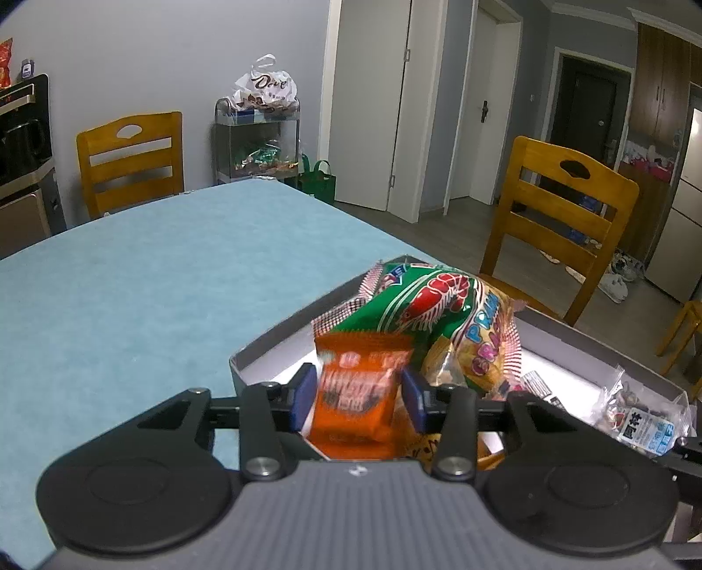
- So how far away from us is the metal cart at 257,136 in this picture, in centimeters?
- 130.5 centimeters
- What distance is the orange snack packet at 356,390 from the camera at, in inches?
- 5.9 inches
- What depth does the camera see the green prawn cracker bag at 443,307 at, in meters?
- 0.179 meters
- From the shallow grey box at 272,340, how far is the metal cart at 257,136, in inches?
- 54.4 inches
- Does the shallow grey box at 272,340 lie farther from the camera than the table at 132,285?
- no
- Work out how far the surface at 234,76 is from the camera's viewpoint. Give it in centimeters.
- 115.2 centimeters
